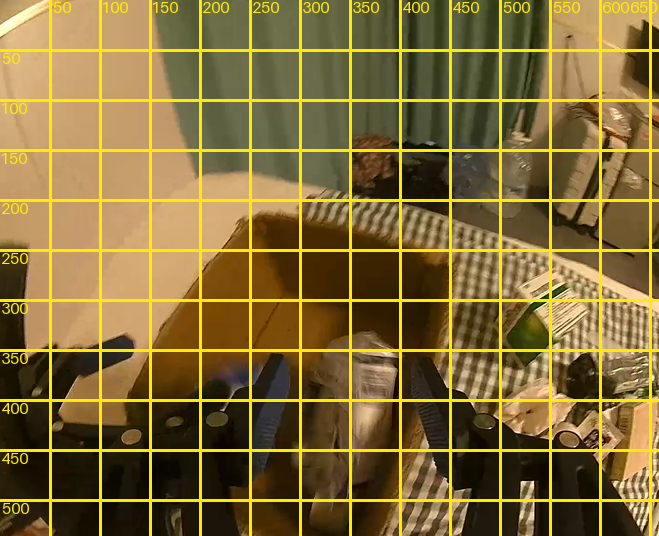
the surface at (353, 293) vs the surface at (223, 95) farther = surface at (223, 95)
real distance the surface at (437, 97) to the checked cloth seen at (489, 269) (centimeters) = 168.0
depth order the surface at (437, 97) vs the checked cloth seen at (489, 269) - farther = surface at (437, 97)
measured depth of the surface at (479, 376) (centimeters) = 29.6
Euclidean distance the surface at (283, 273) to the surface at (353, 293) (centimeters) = 8.7
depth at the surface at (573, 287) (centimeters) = 33.8
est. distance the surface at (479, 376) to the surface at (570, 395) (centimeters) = 13.1
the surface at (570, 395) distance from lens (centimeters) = 25.3
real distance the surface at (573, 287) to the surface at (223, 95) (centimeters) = 86.6
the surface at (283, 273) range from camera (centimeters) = 35.6
